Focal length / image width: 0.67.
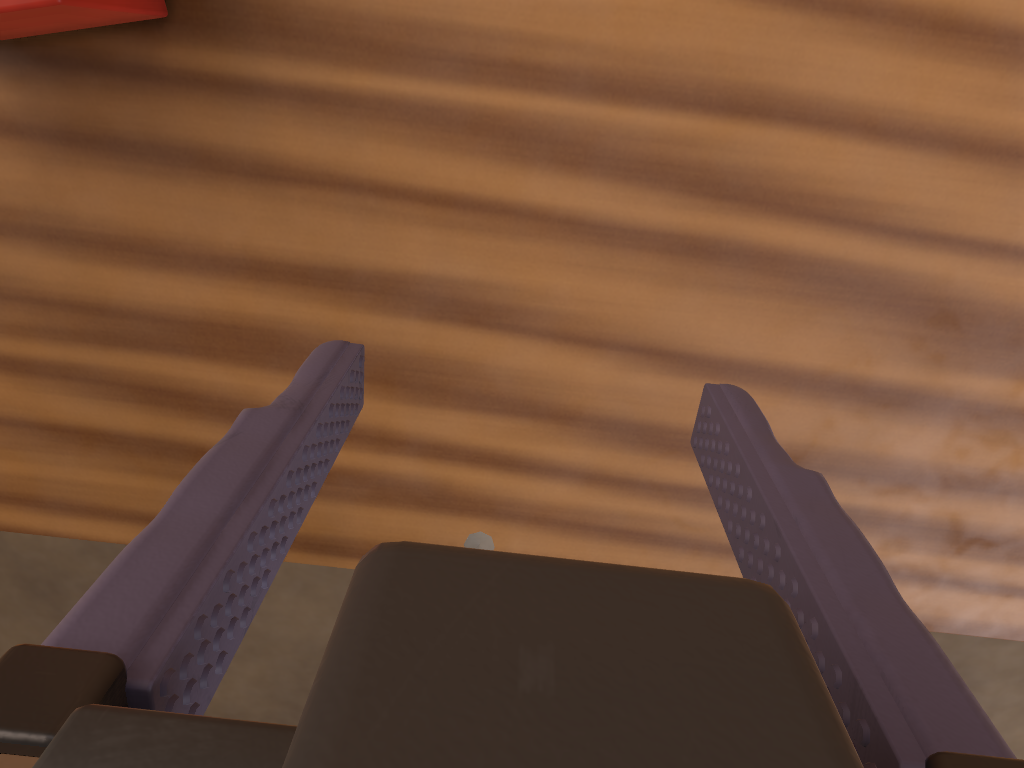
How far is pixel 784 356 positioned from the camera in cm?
37.6

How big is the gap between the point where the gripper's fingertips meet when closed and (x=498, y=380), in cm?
22.0

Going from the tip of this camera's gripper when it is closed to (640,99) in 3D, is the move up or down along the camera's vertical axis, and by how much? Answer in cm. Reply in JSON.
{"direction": "up", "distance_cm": 13.6}

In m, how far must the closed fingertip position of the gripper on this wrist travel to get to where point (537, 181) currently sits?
0.202

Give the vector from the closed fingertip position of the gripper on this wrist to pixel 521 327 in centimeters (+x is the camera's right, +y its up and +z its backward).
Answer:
(0.0, 3.3, -20.6)

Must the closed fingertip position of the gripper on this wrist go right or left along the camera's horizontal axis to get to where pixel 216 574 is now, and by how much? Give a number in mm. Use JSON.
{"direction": "left", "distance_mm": 43}

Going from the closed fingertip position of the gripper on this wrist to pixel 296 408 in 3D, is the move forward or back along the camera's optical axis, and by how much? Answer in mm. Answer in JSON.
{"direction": "back", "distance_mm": 38}

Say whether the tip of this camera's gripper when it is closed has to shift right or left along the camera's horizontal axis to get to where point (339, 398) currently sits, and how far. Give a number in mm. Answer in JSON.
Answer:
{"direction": "left", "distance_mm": 41}

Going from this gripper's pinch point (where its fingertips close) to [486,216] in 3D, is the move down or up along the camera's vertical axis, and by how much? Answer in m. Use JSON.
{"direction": "up", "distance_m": 0.087}

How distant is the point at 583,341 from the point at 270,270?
171mm

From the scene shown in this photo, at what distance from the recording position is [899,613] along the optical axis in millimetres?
97

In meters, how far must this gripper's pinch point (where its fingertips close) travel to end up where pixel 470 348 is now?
0.215

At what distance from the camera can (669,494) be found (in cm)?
41.7

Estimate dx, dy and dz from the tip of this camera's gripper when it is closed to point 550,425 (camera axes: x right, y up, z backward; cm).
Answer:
(1.8, -2.2, -23.1)

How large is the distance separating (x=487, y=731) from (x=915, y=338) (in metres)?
0.400

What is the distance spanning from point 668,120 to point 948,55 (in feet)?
0.413

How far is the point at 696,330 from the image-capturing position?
1.220 feet

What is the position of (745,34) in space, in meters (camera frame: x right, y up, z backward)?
(0.105, 0.157, -0.312)

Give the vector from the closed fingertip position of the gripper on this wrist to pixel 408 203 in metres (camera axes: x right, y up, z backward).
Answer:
(-0.057, 0.093, -0.180)

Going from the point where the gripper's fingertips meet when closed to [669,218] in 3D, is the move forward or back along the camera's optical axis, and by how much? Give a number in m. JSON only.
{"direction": "forward", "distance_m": 0.179}
